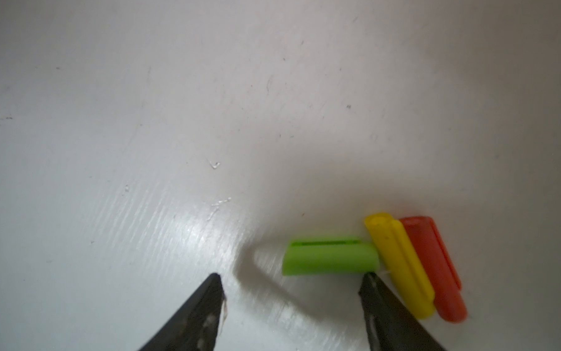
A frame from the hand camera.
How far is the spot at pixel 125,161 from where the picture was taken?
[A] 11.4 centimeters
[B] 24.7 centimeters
[A] 11.4 centimeters
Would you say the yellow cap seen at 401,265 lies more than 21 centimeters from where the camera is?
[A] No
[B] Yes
[A] No
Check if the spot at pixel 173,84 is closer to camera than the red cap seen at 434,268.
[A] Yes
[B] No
[B] No
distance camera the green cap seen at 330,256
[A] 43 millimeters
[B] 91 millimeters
[B] 91 millimeters
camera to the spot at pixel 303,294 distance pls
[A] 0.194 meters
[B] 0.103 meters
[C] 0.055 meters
[B] 0.103 meters
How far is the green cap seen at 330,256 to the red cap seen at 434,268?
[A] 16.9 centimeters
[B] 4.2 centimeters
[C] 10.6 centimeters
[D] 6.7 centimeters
[B] 4.2 centimeters
